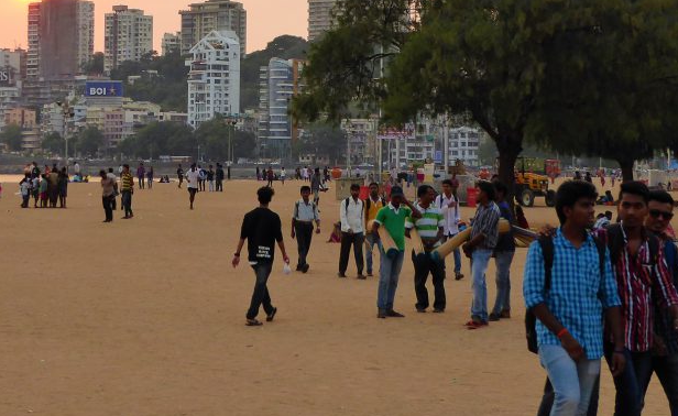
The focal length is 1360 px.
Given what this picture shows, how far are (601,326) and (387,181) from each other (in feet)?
196

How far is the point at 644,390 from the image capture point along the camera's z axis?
7.36 metres

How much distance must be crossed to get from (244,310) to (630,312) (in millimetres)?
9635

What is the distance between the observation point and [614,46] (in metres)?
36.5

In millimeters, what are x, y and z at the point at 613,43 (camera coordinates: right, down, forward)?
(7277, -4372, 36495)

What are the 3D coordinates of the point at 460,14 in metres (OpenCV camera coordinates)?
(3.37, -5.36, 37.87)

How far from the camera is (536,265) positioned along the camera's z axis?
697 centimetres

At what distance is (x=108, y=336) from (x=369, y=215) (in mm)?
6484

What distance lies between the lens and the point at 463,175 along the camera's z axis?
180 feet

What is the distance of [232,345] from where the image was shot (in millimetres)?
13338

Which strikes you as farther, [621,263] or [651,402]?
[651,402]

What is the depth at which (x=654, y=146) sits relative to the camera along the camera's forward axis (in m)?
51.1

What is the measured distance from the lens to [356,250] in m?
21.1

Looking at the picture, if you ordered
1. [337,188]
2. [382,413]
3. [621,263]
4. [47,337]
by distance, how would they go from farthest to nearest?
[337,188] > [47,337] > [382,413] > [621,263]

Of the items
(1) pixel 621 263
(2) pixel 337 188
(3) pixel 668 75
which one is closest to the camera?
(1) pixel 621 263

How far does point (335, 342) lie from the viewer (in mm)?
13590

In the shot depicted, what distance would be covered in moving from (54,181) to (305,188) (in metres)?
30.5

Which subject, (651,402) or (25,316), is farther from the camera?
(25,316)

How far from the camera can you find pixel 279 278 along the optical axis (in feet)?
68.4

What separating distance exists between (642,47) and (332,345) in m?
25.3

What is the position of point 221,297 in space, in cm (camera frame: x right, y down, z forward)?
(-155, 118, 1796)

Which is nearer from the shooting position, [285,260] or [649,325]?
[649,325]

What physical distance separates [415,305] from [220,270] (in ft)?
20.6
